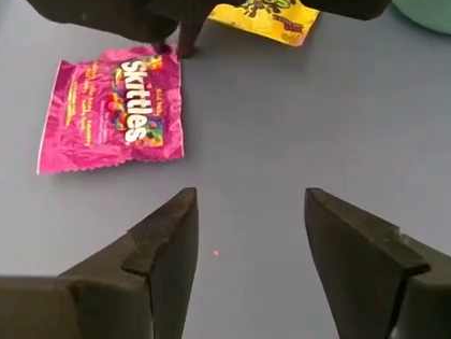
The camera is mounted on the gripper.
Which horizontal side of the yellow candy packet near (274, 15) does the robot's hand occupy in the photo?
left
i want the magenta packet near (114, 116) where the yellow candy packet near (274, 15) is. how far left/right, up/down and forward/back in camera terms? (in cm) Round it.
right 9, up 6, forward 1
